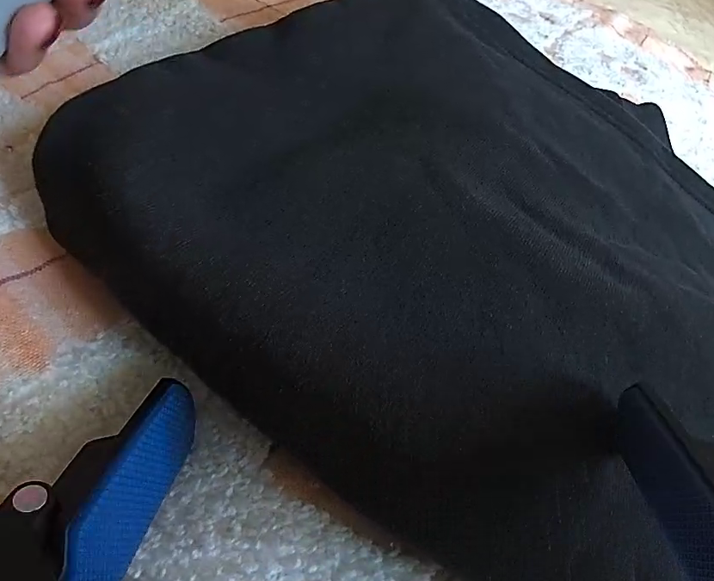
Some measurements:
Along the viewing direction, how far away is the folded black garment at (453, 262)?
12.7cm.
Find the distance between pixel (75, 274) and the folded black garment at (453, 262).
9.8cm.
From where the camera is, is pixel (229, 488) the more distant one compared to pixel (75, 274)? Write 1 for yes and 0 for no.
0
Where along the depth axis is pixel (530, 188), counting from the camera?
15.5cm.
